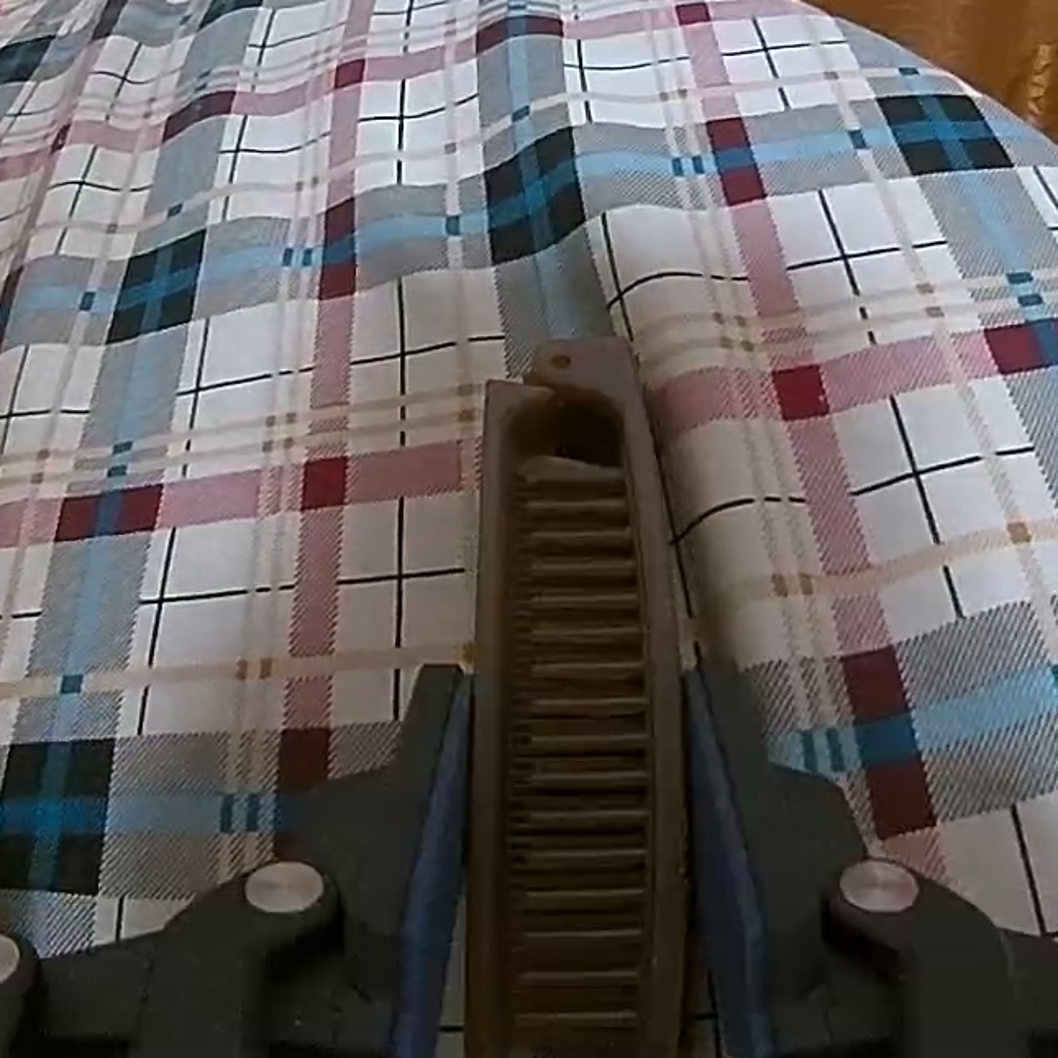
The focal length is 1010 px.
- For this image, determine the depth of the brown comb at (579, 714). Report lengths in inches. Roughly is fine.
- 4 in
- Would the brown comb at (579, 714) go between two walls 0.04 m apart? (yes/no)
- Yes
